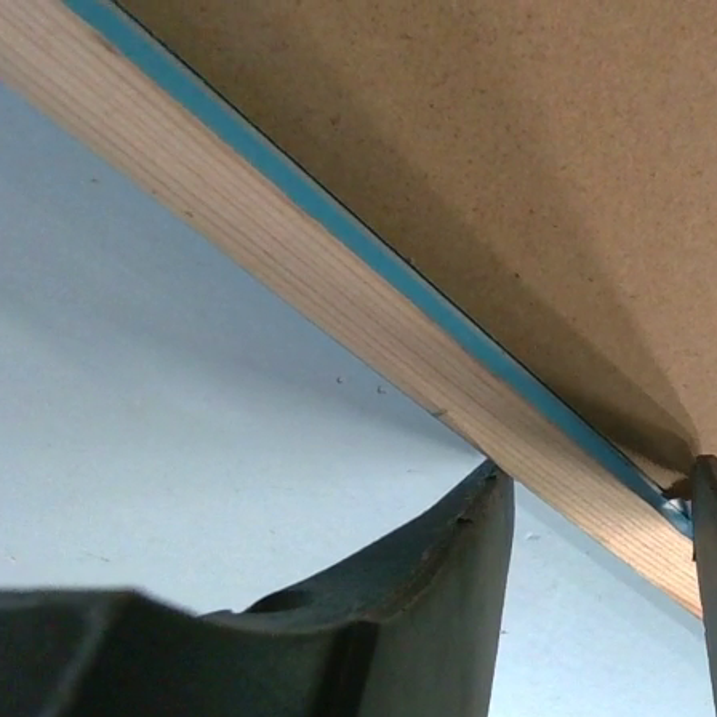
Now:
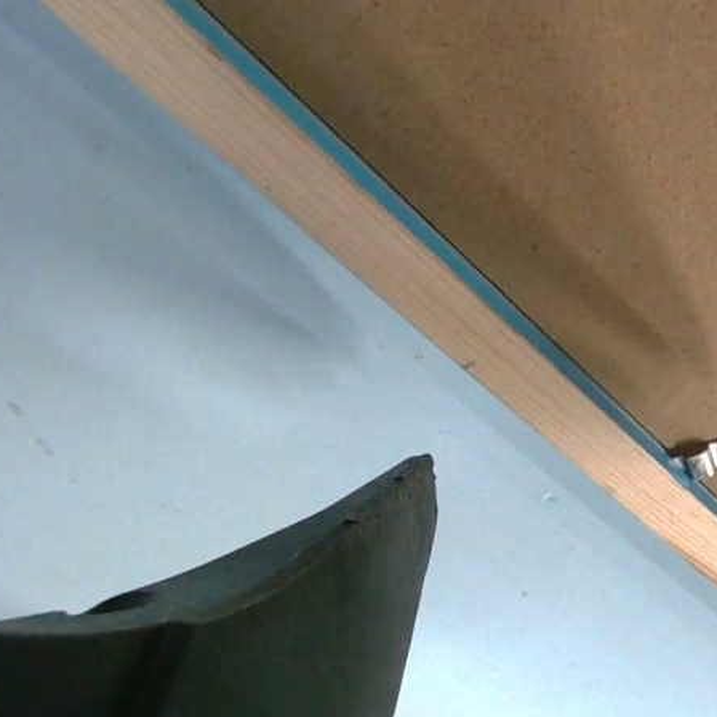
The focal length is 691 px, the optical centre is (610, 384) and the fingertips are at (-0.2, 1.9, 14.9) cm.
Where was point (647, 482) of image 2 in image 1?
[641, 530]
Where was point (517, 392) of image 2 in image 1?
[497, 441]
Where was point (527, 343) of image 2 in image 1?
[510, 387]
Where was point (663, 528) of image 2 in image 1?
[656, 575]
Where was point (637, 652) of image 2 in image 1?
[623, 684]
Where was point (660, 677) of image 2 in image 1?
[646, 707]
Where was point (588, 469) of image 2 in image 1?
[574, 517]
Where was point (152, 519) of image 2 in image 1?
[73, 570]
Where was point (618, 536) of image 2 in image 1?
[605, 573]
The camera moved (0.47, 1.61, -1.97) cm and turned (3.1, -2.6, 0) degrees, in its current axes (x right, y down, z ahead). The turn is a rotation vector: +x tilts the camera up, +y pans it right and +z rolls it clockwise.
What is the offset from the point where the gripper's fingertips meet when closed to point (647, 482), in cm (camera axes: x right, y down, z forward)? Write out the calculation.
Same point in image 1: (641, 530)
Lens distortion: small
Corrected for the turn = (641, 530) rotated by (-3.1, 2.6, 0) degrees = (673, 570)
Shift in y = 570 − 482 = 88 px
Pixels from centre = 570 − 384 = 186 px
Depth = (focal length × move down − pixels from centre × move ahead) ÷ shift = (691 × 1.61 − 186 × (-1.97)) ÷ 88 = (1112.51 − (-366.42)) ÷ 88 = 1478.93 ÷ 88 = 16.8 cm
Right of the camera = (x − centre x) × depth ÷ focal length = (647 − 610) × 16.8 ÷ 691 = 0.9 cm
Down from the camera = (y − centre y) × depth ÷ focal length = (482 − 384) × 16.8 ÷ 691 = 2.4 cm
Offset = (right, down, depth) − fingertips = (0.9, 2.4, 16.8) − (-0.2, 1.9, 14.9) = (1.1, 0.5, 1.9) cm
Would closing now pinch that exact spot? maybe
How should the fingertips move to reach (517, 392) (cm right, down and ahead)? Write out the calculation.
Same point in image 1: (497, 441)
Lens distortion: small
Corrected for the turn = (497, 441) rotated by (-3.1, 2.6, 0) degrees = (528, 478)
Shift in y = 478 − 392 = 86 px
Pixels from centre = 478 − 384 = 94 px
Depth = (focal length × move down − pixels from centre × move ahead) ÷ shift = (691 × 1.61 − 94 × (-1.97)) ÷ 86 = (1112.51 − (-185.18)) ÷ 86 = 1297.69 ÷ 86 = 15.1 cm
Right of the camera = (x − centre x) × depth ÷ focal length = (517 − 610) × 15.1 ÷ 691 = -2.0 cm
Down from the camera = (y − centre y) × depth ÷ focal length = (392 − 384) × 15.1 ÷ 691 = 0.2 cm
Offset = (right, down, depth) − fingertips = (-2.0, 0.2, 15.1) − (-0.2, 1.9, 14.9) = (-1.8, -1.7, 0.2) cm
Would closing now pinch that exact spot? maybe
